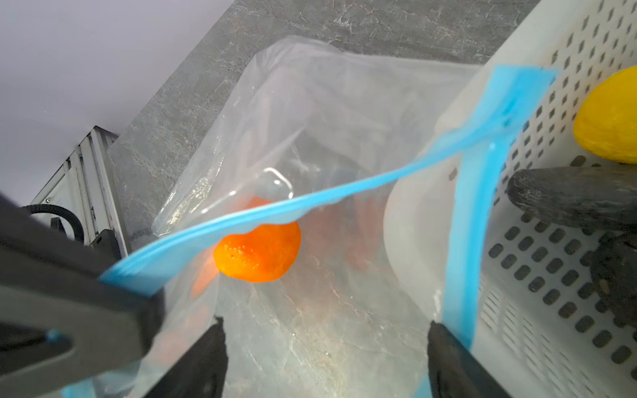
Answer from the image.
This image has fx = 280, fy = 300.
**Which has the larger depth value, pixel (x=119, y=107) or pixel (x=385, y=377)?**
pixel (x=119, y=107)

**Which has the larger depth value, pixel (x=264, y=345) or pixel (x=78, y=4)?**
pixel (x=78, y=4)

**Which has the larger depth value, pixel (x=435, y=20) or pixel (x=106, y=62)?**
pixel (x=106, y=62)

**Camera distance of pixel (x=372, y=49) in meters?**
0.29 meters

